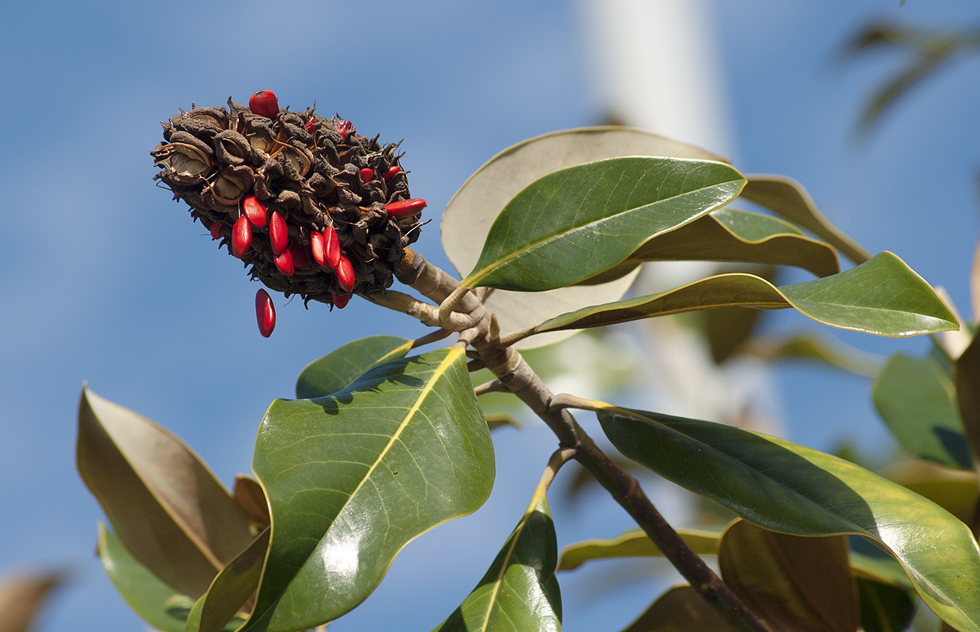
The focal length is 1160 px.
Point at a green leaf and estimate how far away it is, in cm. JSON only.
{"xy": [817, 299], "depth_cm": 37.5}
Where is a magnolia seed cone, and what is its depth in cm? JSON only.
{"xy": [291, 190], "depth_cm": 38.2}
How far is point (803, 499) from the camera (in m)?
0.388
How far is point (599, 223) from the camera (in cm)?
40.7
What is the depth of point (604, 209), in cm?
40.7
